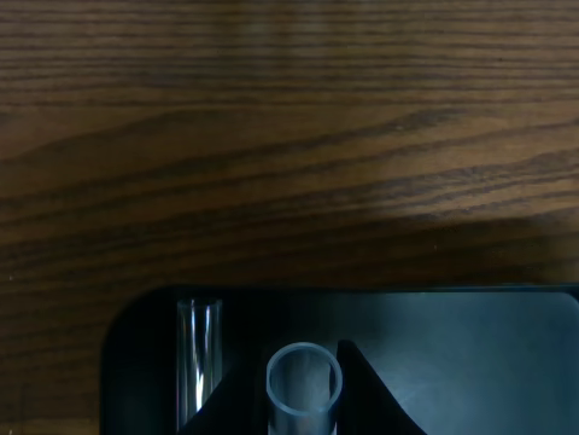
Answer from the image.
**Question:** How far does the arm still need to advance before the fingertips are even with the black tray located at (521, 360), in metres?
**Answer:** approx. 0.050 m

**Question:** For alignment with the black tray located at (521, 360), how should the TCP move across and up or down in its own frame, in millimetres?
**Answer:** 87 mm to the right; 47 mm down

